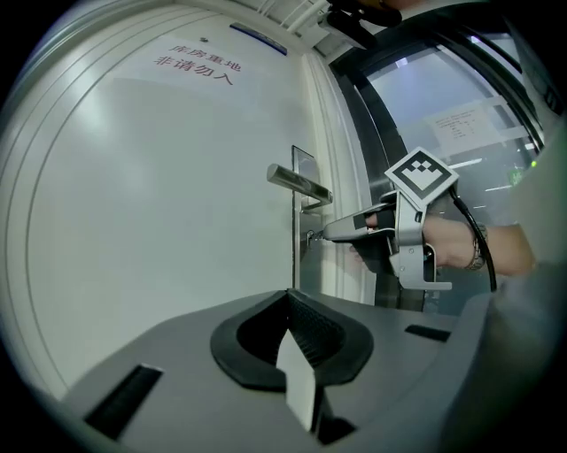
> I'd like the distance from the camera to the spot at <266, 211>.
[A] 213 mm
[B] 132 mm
A
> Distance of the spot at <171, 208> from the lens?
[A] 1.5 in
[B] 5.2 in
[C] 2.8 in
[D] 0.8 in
B
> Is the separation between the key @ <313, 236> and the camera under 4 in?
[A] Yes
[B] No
B
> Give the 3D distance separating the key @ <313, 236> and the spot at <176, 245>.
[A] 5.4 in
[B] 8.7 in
B
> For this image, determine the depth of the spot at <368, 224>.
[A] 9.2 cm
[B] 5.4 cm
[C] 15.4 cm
C
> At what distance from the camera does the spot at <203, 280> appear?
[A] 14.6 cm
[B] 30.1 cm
A
